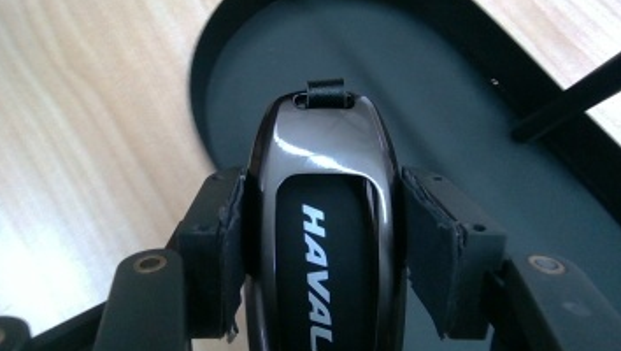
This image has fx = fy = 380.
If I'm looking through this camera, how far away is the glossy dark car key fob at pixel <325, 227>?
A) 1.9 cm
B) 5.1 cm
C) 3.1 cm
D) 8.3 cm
D

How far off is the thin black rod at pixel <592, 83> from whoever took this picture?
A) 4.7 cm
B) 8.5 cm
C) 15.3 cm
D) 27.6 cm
C

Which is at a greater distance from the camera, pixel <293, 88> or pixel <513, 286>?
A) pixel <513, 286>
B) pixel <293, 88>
B

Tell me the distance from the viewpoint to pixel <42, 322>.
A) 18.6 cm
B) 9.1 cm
A

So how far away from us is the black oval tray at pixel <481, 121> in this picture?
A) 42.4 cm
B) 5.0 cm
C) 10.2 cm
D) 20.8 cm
D

